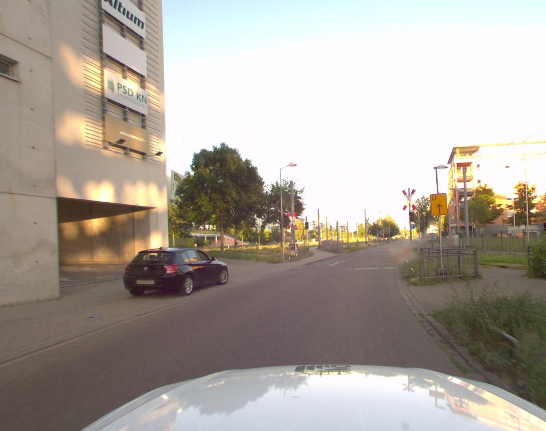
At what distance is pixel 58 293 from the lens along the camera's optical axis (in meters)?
10.6

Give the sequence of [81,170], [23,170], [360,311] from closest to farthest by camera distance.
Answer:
[360,311], [23,170], [81,170]

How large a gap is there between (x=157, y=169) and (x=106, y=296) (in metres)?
13.6

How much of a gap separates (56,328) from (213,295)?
14.7 feet

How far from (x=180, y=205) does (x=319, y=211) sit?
91.7 ft

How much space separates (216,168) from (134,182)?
38.6 feet

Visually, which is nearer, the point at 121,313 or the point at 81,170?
the point at 121,313

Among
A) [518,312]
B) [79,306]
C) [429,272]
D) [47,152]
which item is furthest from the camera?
[429,272]

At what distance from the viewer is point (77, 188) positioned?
60.5 feet

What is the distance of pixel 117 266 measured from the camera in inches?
858

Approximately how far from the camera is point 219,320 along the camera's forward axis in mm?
7016

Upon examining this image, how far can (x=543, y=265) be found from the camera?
29.8 feet

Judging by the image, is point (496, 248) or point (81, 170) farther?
point (496, 248)

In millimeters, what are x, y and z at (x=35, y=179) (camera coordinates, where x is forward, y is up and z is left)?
(10327, 911, 6331)

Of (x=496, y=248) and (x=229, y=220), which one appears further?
(x=229, y=220)

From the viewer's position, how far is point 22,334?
6553 mm

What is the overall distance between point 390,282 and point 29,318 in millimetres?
9999

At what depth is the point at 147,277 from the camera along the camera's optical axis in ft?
31.4

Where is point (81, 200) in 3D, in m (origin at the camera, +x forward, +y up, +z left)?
(18.56, 0.67, 9.35)

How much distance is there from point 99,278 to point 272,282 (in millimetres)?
8147

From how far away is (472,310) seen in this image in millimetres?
4512

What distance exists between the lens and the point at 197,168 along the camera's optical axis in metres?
34.1

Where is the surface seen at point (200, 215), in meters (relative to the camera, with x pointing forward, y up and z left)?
(34.19, -0.11, 6.70)
